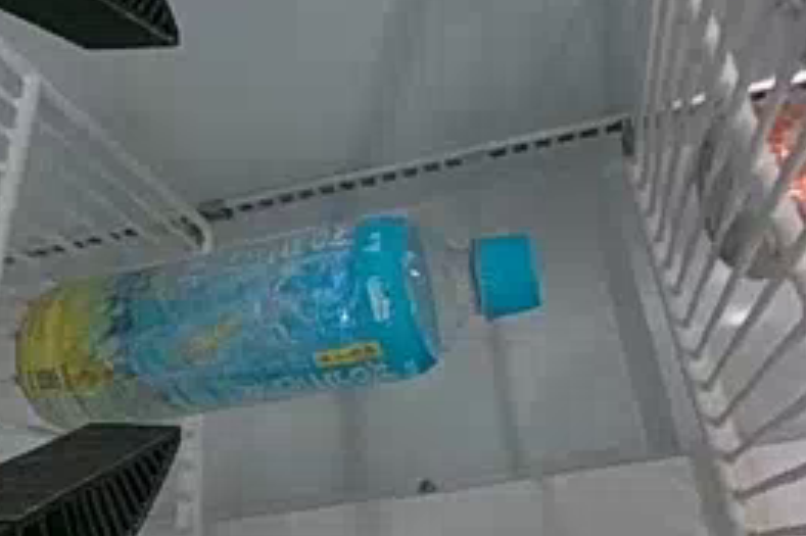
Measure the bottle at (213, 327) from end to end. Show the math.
Physical span: about 20.5 cm
Endpoints: (15, 361), (535, 273)
Apparent span = sqrt((535 - 15)^2 + (361 - 273)^2) = 527 px
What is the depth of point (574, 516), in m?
0.339
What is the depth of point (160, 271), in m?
0.265
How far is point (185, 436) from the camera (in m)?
0.383
